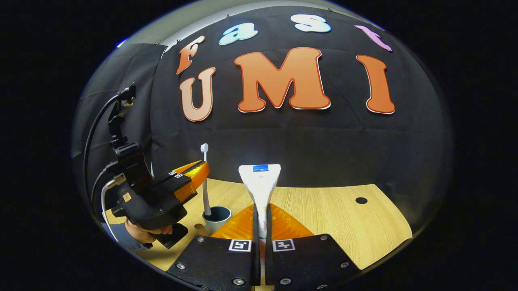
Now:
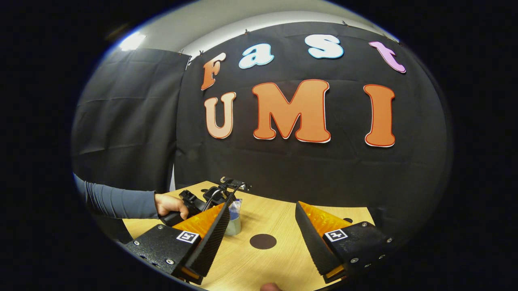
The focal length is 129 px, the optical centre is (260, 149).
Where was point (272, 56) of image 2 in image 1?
[255, 31]
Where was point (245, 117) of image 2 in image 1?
[227, 91]
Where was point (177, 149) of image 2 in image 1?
[152, 143]
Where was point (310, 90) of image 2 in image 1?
[301, 56]
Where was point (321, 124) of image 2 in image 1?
[318, 88]
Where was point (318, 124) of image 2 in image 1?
[314, 89]
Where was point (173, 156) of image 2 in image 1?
[148, 151]
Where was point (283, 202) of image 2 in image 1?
[281, 187]
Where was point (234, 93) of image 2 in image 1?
[213, 68]
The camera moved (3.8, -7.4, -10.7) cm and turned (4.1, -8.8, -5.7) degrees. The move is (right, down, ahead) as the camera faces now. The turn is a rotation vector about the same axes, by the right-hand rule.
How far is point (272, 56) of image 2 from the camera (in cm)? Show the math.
Same point in image 1: (255, 31)
Lens distortion: too large to triangulate
Depth by eye: about 50.6 cm
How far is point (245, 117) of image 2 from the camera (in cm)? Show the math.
Same point in image 1: (227, 91)
Lens distortion: too large to triangulate
Depth by eye: about 64.0 cm
